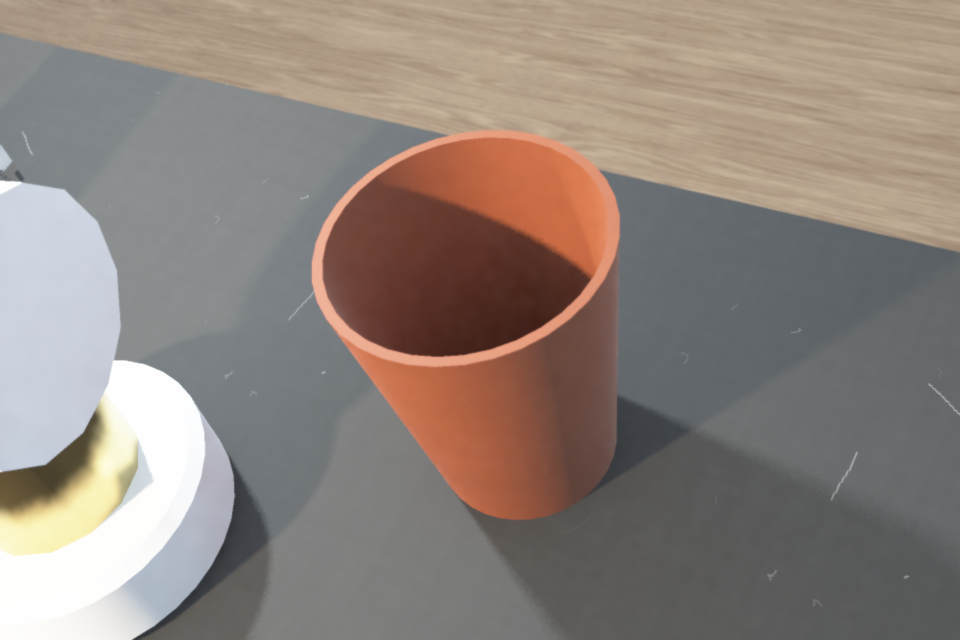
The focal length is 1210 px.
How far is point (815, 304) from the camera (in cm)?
41.8
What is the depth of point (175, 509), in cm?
37.8
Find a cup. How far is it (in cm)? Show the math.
Pixel: (480, 284)
Edges: (462, 499), (467, 132)
Span in the image = √((467 − 462)² + (499 − 132)²) = 367 px
Real span ≈ 11.7 cm
Depth = focal length × real span / span in the image = 1210 × 11.7 / 367 = 38.6 cm
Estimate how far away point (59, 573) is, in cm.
37.0
